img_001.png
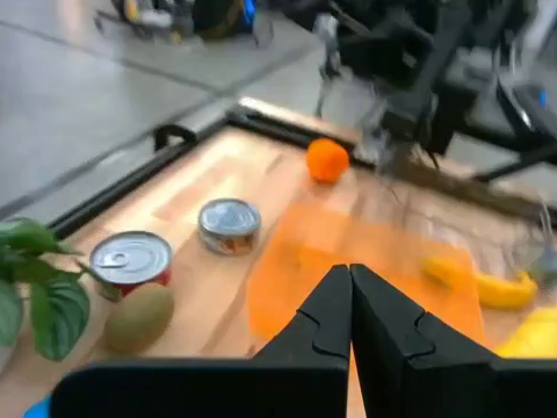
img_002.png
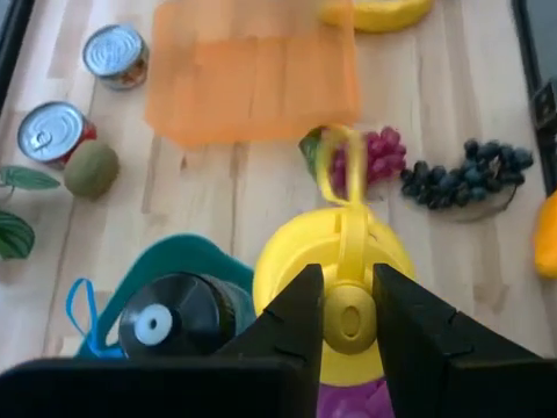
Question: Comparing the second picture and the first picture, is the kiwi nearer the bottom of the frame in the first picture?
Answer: yes

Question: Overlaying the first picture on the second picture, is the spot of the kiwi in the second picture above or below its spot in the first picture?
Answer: above

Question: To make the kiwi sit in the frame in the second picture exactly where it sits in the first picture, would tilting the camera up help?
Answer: yes

